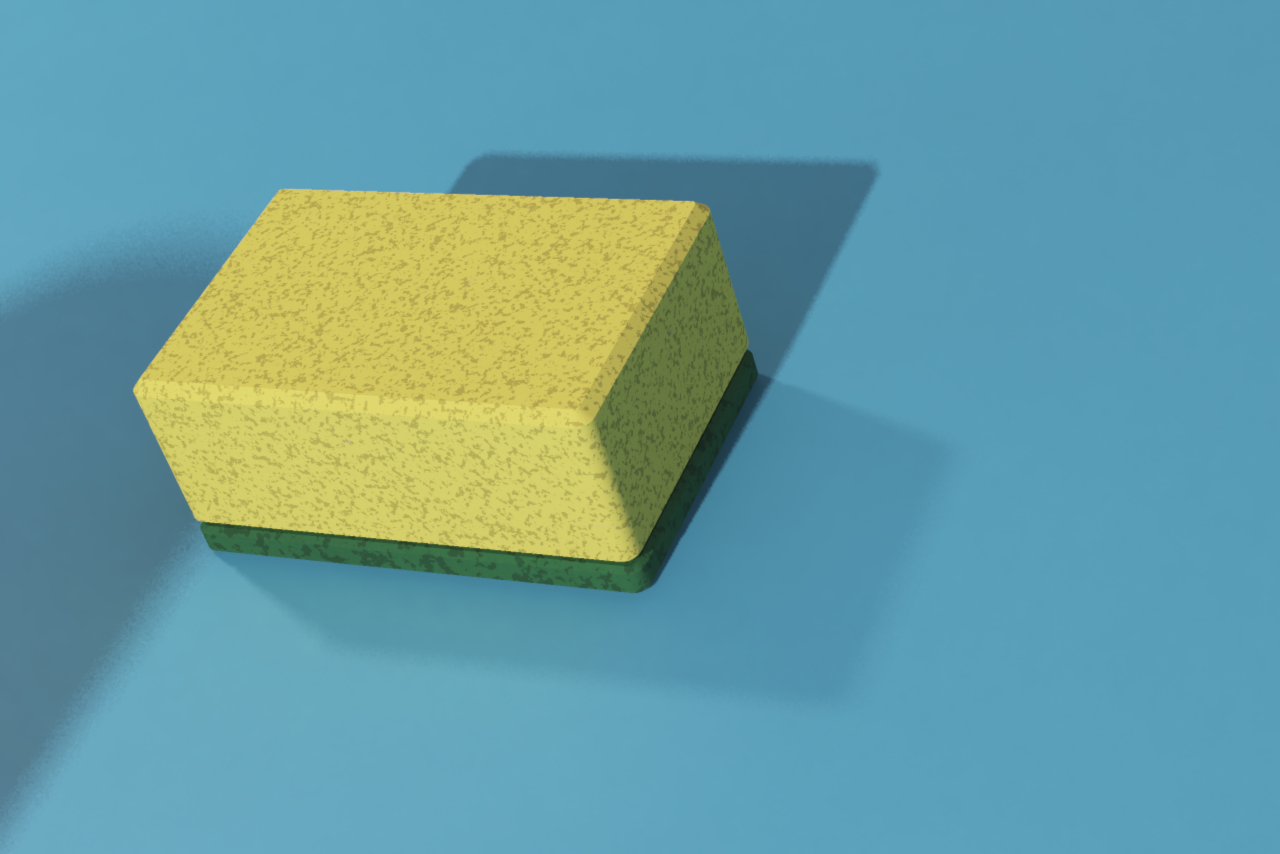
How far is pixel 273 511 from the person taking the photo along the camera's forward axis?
0.449 meters

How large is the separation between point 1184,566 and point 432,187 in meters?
0.192

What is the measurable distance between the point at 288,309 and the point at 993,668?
133 mm

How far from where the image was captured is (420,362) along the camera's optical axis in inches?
16.72

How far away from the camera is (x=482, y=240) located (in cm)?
44.6

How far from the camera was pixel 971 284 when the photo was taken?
467mm

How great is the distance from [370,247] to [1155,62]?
155 millimetres

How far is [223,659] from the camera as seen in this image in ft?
1.451

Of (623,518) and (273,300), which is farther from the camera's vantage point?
(273,300)

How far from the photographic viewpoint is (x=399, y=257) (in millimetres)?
448

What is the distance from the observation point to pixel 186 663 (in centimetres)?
44.4

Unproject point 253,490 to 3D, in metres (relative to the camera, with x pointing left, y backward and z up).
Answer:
(0.064, -0.447, -0.011)

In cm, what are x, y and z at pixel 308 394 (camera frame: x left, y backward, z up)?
(5.3, -42.6, 0.5)

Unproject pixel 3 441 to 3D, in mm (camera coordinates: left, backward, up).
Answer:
(120, -505, -3)

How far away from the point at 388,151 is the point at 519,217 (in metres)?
0.106

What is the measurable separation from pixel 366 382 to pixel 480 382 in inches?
0.79

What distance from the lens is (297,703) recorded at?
43.0 centimetres

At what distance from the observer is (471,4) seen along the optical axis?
0.585 meters

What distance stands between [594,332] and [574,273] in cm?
1.7
